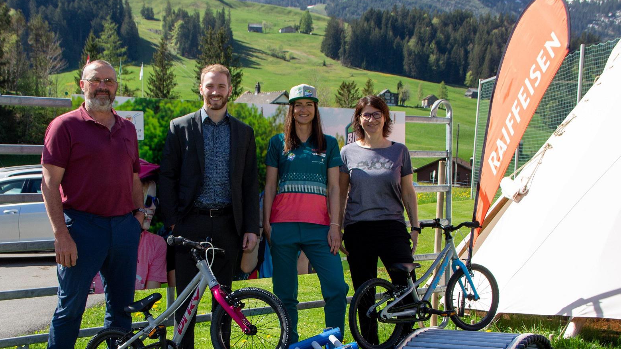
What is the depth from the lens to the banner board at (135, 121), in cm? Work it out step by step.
Edges: (138, 111), (138, 140)
Actual size parallel to the image plane ≈ 23.4 cm
Size in pixels = 140 - 111 = 29 px
Focal length ≈ 620 px
Depth = focal length * actual size / size in pixels = 620 * 23.4 / 29 = 500.3 cm
